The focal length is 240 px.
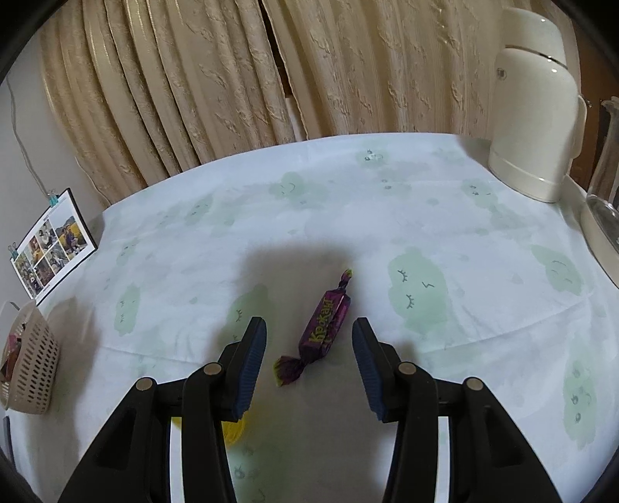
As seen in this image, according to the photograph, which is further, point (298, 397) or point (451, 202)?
point (451, 202)

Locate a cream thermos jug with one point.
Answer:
[536,115]

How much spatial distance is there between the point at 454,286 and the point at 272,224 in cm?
17.3

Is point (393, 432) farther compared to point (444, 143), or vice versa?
point (444, 143)

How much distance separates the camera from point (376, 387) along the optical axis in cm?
7.4

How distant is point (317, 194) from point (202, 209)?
15.6cm

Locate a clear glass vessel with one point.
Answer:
[606, 185]

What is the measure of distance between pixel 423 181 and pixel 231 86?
0.627 m

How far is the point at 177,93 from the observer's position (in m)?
0.508

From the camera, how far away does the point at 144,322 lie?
178 mm

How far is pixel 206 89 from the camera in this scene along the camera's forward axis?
1.919ft

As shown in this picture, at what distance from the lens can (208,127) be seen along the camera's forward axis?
0.659 metres

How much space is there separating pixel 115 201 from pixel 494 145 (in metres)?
1.359

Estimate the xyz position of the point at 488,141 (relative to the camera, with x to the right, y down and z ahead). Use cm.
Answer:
(29.0, -19.4, 26.0)

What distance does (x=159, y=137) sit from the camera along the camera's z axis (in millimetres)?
644

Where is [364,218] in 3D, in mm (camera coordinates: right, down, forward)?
(51, -40, 209)

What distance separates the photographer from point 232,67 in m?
0.479

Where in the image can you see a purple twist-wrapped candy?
(322, 329)

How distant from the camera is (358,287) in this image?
162mm

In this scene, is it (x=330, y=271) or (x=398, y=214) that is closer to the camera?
(x=330, y=271)
